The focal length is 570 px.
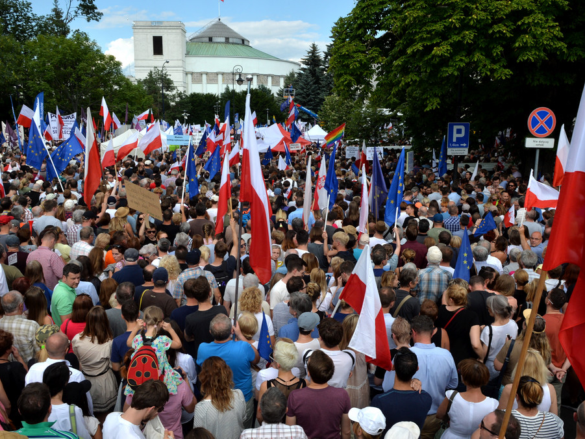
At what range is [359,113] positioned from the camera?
27073mm

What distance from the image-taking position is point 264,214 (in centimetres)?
559

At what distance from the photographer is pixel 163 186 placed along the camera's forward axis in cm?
1549

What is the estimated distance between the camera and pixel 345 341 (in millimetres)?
4983

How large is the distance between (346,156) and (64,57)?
30096mm

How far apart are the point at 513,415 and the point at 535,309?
3.90 ft

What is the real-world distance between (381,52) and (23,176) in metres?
12.4

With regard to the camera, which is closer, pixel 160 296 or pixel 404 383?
pixel 404 383

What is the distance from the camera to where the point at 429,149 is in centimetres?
2382

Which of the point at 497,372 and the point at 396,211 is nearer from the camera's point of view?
the point at 497,372

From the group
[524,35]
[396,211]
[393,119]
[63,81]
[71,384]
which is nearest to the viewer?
[71,384]

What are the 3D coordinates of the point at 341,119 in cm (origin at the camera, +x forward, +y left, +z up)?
(3143, -273, 551)

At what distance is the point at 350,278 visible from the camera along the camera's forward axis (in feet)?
16.4

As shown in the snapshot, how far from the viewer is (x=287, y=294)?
635 cm

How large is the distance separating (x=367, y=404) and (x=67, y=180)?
11.9 metres

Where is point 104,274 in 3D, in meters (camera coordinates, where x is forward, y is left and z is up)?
(7.15, 2.33, -0.68)

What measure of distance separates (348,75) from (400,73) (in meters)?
1.76

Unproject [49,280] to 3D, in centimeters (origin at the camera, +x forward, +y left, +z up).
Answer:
(702, 296, -74)

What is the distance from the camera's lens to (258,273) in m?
5.60

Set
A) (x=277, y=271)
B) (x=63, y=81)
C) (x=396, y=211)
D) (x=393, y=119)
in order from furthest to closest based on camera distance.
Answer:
(x=63, y=81) > (x=393, y=119) > (x=396, y=211) > (x=277, y=271)

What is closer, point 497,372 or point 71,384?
point 71,384

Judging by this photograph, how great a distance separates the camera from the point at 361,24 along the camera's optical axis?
19637mm

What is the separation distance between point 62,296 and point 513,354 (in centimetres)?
450
